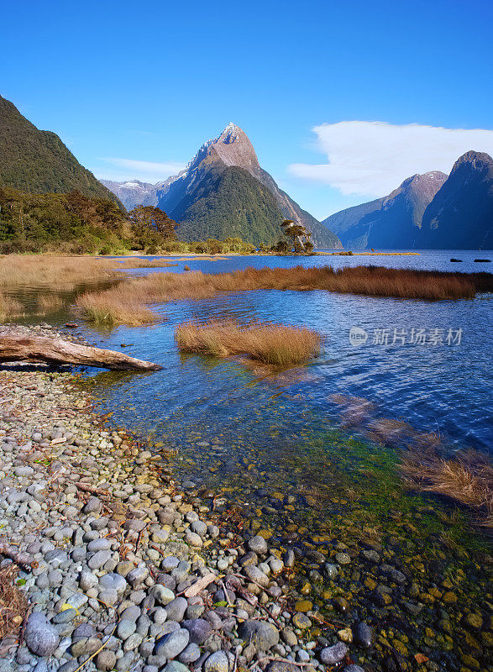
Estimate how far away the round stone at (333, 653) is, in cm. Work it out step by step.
Endpoints: (320, 660), (347, 648)
Real size ≈ 25.1 cm
Size in the image = √((347 - 320)² + (660 - 648)²) = 30 px
Focal length ≈ 350 px
Depth = focal length × real size / size in the image = 350 × 25.1 / 30 = 292.8 cm
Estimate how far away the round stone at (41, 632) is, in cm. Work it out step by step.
Endpoints: (41, 612), (41, 656)
Real size ≈ 35.4 cm
Size in the image = 656 - 612 = 44 px
Depth = focal length × real size / size in the image = 350 × 35.4 / 44 = 281.6 cm
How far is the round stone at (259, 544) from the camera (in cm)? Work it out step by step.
Endpoints: (247, 544), (267, 544)
Real size ≈ 23.6 cm
Size in the image = 267 - 247 = 20 px
Depth = focal length × real size / size in the image = 350 × 23.6 / 20 = 413.0 cm
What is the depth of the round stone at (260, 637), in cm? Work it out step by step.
Endpoints: (238, 635), (279, 635)
Real size ≈ 35.6 cm
Size in the image = 279 - 238 = 41 px
Depth = focal length × real size / size in the image = 350 × 35.6 / 41 = 303.9 cm
